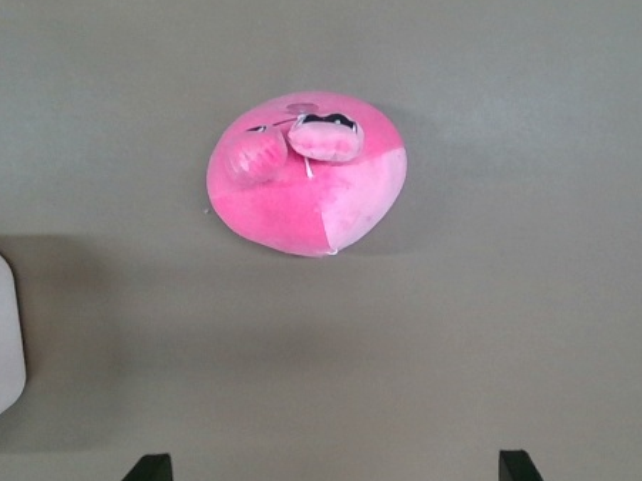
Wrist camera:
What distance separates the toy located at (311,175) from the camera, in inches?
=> 17.9in
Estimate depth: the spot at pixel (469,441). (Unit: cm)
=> 61.6cm
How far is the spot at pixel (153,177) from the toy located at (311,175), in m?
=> 0.241m
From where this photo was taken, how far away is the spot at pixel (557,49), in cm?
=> 55.6cm
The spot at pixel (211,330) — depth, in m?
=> 0.634m
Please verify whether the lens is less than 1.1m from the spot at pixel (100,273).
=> yes
